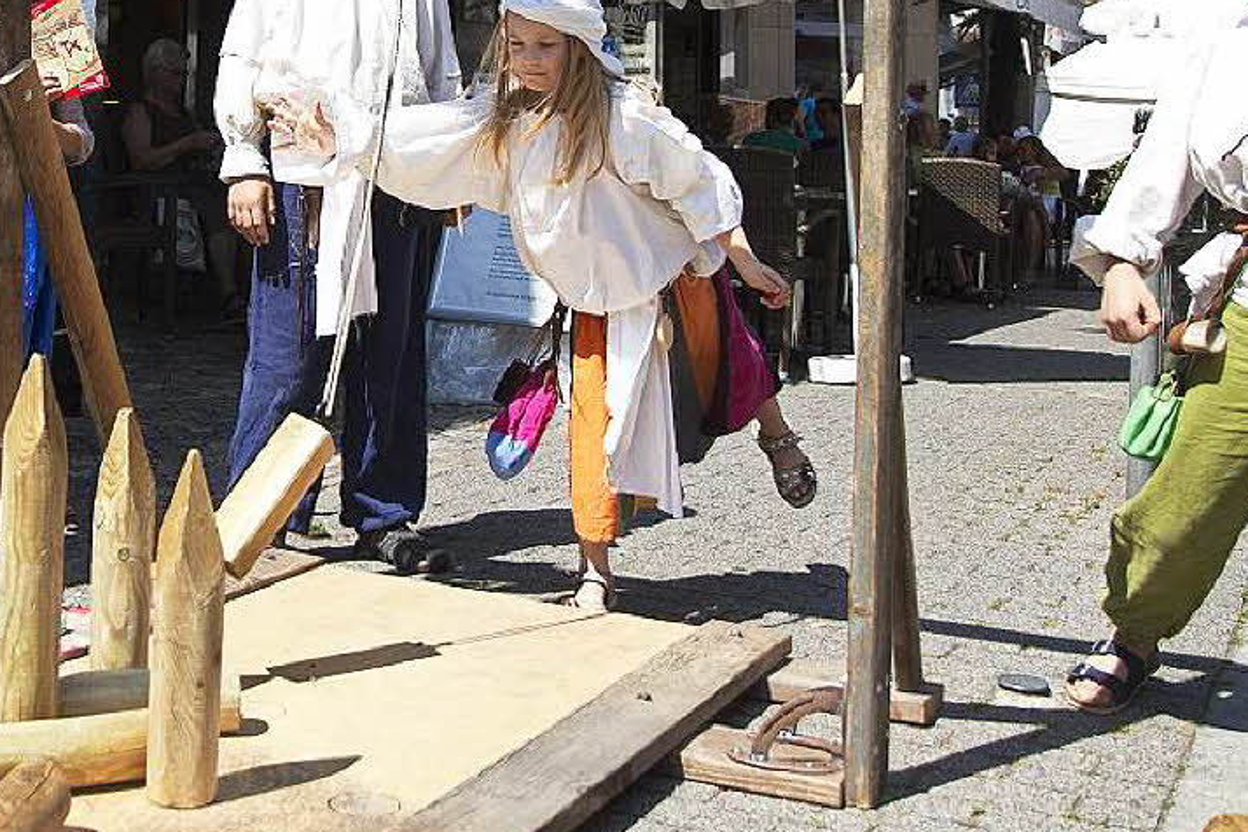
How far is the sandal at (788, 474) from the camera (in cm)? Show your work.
Endpoints: (777, 434), (805, 507)
Actual size ≈ 18.9 cm
Size in pixels = √((805 − 777)² + (507 − 434)²) = 78 px
Focal length ≈ 1850 px
Distance from the camera = focal length × actual size ÷ size in pixels = 1850 × 18.9 ÷ 78 = 448.3 cm
